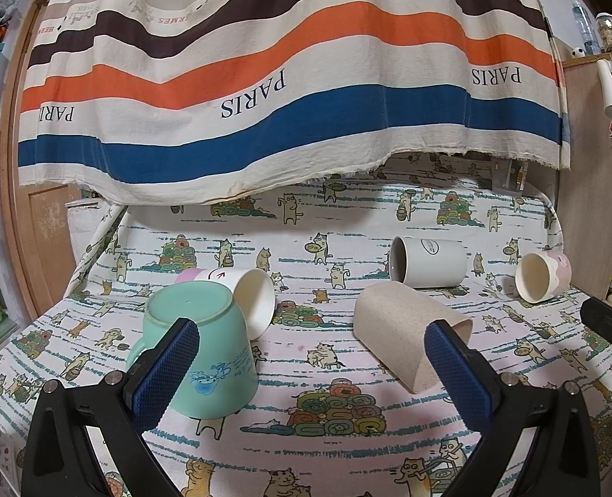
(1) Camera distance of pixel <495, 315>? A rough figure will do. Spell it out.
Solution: Twelve inches.
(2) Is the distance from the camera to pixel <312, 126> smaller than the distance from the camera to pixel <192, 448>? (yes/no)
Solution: No.
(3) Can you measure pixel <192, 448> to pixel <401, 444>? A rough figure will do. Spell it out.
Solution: Six inches.
